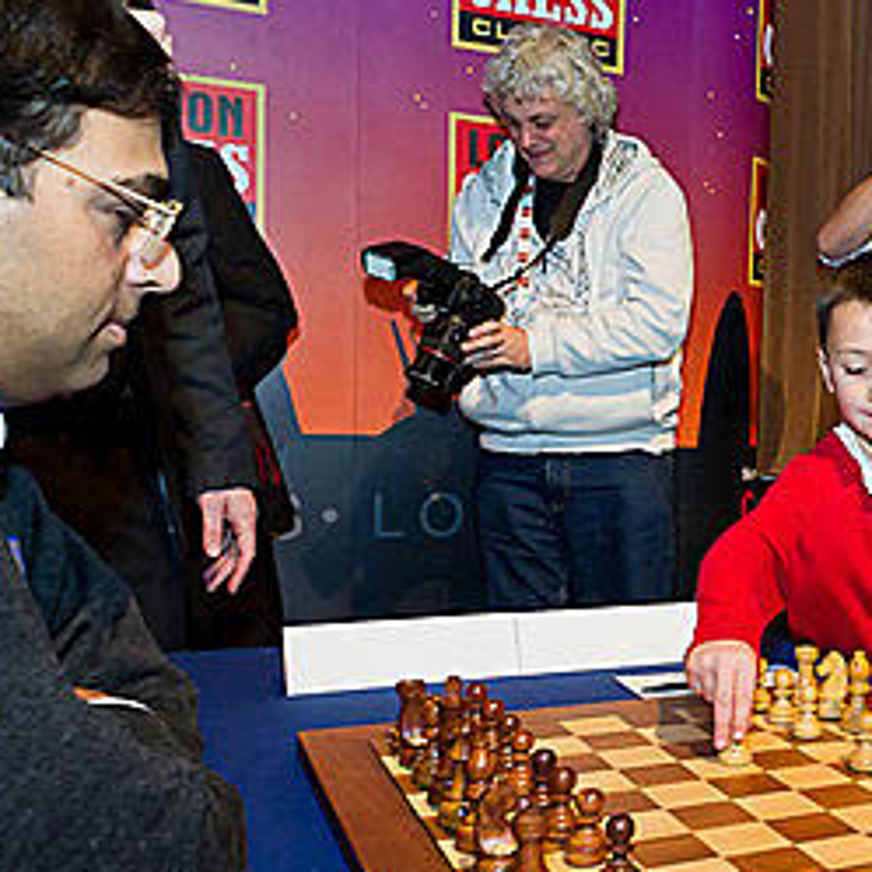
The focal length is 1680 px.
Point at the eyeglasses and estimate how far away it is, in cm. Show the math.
Position in the image: (145, 211)
Edges: (29, 148), (166, 239)
Size in pixels = sqrt((166 - 29)^2 + (239 - 148)^2) = 164 px
Real size ≈ 9.3 cm
Depth = focal length * real size / size in pixels = 1680 * 9.3 / 164 = 95.3 cm
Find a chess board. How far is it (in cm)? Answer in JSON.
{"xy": [681, 845], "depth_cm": 102.2}
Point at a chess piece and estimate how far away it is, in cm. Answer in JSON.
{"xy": [530, 870], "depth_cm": 93.9}
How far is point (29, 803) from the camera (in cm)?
78.3
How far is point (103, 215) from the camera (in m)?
0.91
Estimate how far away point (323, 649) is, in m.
1.40
